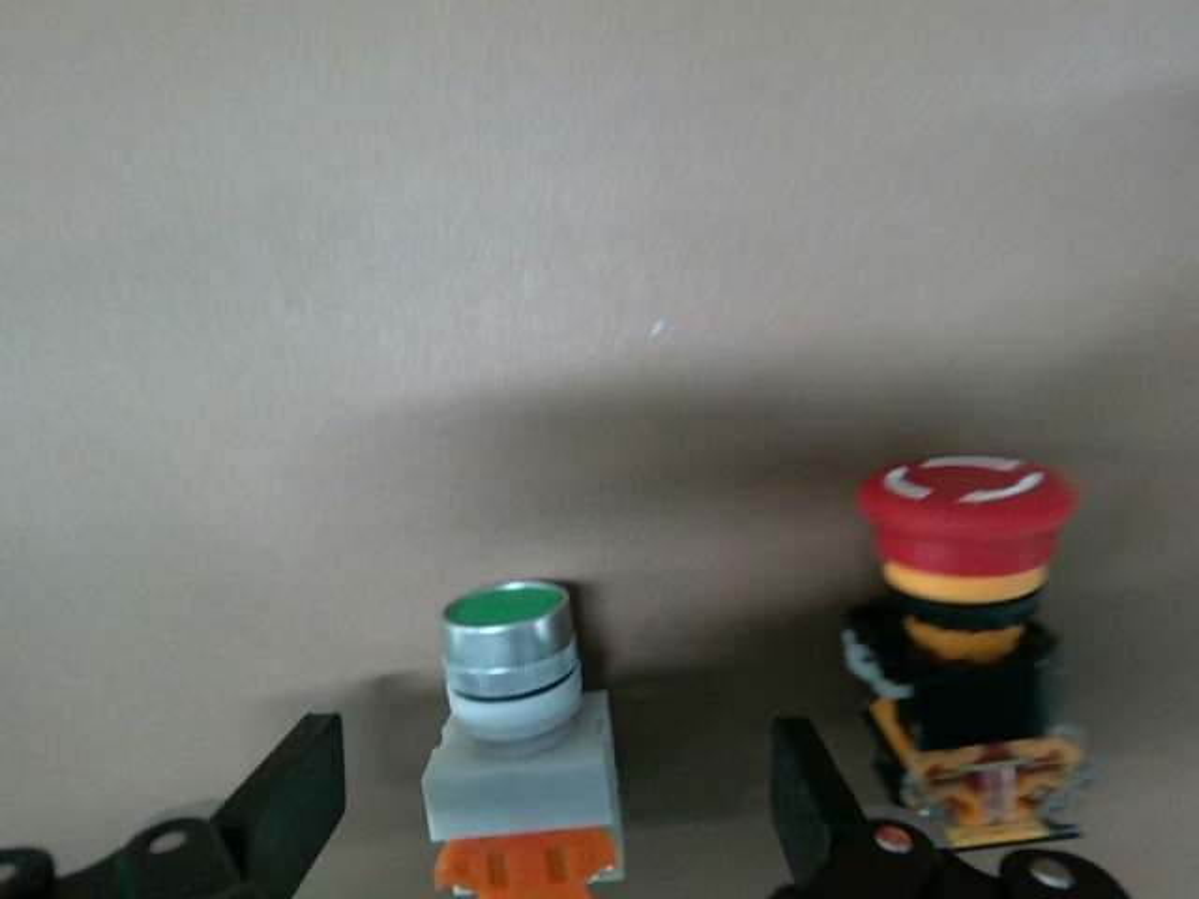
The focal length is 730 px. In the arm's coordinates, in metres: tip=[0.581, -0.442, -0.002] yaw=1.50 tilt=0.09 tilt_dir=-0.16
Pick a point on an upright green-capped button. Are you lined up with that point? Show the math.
Upright green-capped button: pixel (506, 722)
Going straight down, the gripper lands at: (559, 732)
Offset right in the image: about -0.010 m
Offset up in the image: about 0.012 m
Image right, in the arm's axes = (cos(yaw), sin(yaw)) = (cos(1.50), sin(1.50)) = (0.071, 0.997)
Image up, in the arm's axes = (-sin(yaw), cos(yaw)) = (-0.997, 0.071)
Move = offset right * image right + offset up * image up = -0.010 * (0.071, 0.997) + 0.012 * (-0.997, 0.071) = (-0.013, -0.009) m
Target = tip + move = (0.581, -0.442) + (-0.013, -0.009) = (0.568, -0.451) m
Length of the move = sqrt((-0.013)^2 + (-0.009)^2) = 0.016 m
Lined up (within 0.02 m)? 0.016 < 0.02, so yes
